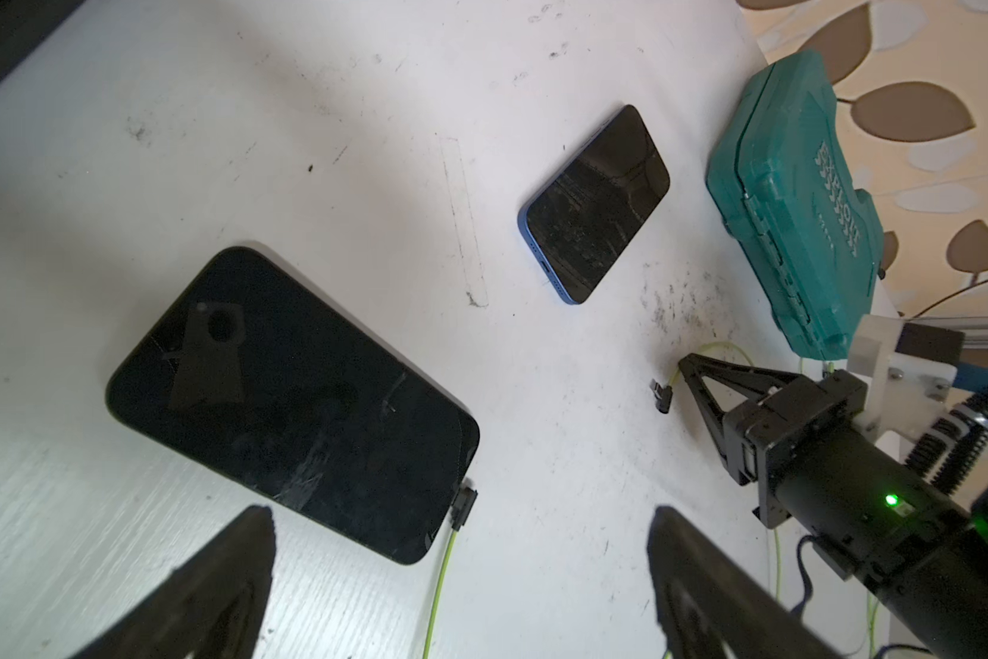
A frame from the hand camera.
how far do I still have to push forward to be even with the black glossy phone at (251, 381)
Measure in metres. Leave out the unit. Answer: 0.066
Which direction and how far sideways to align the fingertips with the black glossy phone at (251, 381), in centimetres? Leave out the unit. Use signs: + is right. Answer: -8.3
